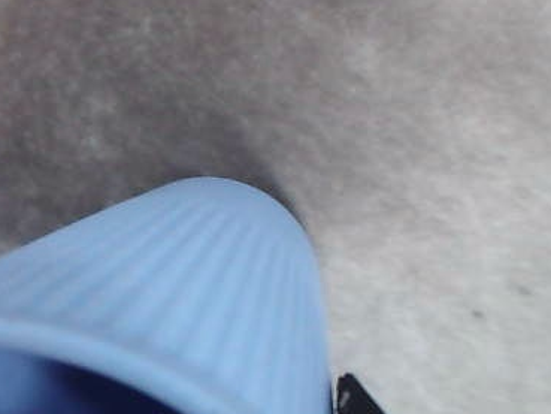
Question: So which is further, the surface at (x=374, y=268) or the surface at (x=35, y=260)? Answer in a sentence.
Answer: As for the surface at (x=374, y=268) and the surface at (x=35, y=260), the farther away is the surface at (x=374, y=268).

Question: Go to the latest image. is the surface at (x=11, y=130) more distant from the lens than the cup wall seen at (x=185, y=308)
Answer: yes

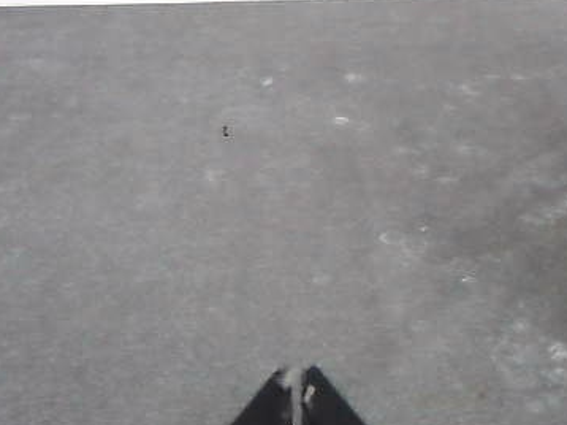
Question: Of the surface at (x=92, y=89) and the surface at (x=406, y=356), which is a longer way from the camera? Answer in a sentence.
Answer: Of the surface at (x=92, y=89) and the surface at (x=406, y=356), the camera is farther from the surface at (x=92, y=89).

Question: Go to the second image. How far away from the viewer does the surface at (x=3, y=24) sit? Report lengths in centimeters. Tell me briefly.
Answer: The surface at (x=3, y=24) is at a depth of 65.4 cm.

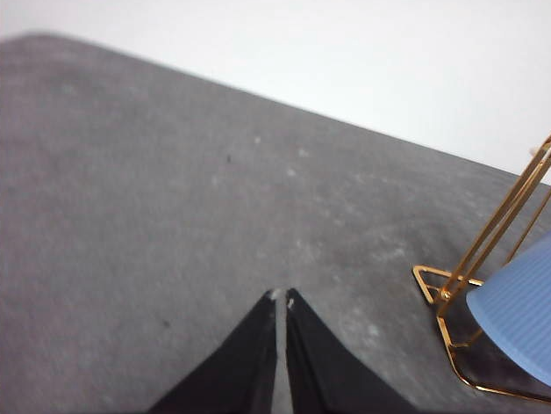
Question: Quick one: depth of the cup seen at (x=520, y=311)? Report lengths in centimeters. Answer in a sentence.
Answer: From the lens, the cup seen at (x=520, y=311) is about 24.9 cm away.

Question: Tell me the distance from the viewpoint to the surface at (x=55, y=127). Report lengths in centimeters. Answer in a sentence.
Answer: Seen from the camera, the surface at (x=55, y=127) lies at a depth of 40.9 cm.

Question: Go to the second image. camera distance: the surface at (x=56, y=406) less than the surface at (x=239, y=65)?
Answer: yes

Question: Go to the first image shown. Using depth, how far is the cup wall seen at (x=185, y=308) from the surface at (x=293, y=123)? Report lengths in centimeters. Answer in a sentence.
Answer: From the cup wall seen at (x=185, y=308) to the surface at (x=293, y=123) it is 10.5 cm.

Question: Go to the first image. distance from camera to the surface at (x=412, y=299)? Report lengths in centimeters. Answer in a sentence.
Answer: By my estimate, the surface at (x=412, y=299) is 18.6 cm from the camera.

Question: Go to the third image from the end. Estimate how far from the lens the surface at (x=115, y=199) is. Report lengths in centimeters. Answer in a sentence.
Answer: Looking through the camera, the surface at (x=115, y=199) is about 19.4 cm away.

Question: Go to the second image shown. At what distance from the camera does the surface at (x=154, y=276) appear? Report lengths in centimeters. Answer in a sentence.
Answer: From where the picture was taken, the surface at (x=154, y=276) is about 34.0 cm away.

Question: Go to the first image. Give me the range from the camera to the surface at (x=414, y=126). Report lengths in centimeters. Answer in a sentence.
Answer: The z-distance from the camera to the surface at (x=414, y=126) is 17.6 cm.

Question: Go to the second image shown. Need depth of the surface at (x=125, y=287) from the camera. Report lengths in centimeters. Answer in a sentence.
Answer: The surface at (x=125, y=287) lies at roughly 33.4 cm from the camera.

